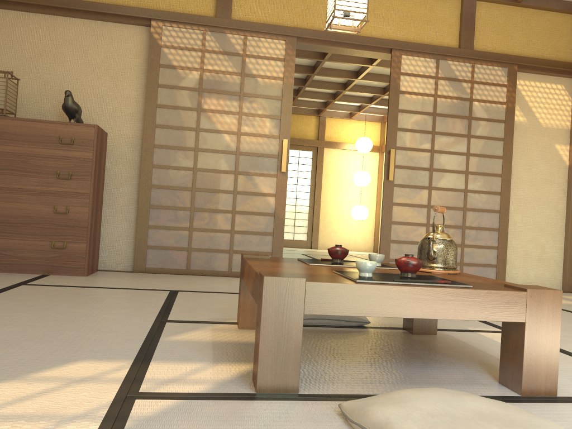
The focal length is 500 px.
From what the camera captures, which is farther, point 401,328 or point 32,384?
point 401,328

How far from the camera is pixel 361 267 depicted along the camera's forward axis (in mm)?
1710

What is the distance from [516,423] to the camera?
1160 mm

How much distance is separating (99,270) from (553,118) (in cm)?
472

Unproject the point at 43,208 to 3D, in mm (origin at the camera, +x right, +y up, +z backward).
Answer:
(-1863, 49, -3811)

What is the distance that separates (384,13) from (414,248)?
2.32 m

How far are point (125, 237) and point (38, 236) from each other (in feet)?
2.64

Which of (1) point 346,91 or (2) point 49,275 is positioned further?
(1) point 346,91

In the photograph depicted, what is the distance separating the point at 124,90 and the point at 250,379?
3576 millimetres

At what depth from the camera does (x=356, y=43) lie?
4693mm

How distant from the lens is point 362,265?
1707mm

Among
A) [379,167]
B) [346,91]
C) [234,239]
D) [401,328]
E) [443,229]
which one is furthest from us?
[379,167]

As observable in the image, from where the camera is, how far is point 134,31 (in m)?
4.49

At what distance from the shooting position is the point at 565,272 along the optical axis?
16.8 feet

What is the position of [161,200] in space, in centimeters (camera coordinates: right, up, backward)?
(-111, 13, -442)

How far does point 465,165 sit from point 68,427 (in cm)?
447

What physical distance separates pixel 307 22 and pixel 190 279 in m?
2.66

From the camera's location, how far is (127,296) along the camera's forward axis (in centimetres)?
305

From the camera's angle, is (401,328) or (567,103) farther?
(567,103)

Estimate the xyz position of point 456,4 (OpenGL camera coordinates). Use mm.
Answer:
(1712, 2112, -4987)

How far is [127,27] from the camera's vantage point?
14.7 ft

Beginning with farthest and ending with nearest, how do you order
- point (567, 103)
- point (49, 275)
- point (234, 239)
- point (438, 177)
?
point (567, 103), point (438, 177), point (234, 239), point (49, 275)

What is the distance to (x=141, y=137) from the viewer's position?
450 cm
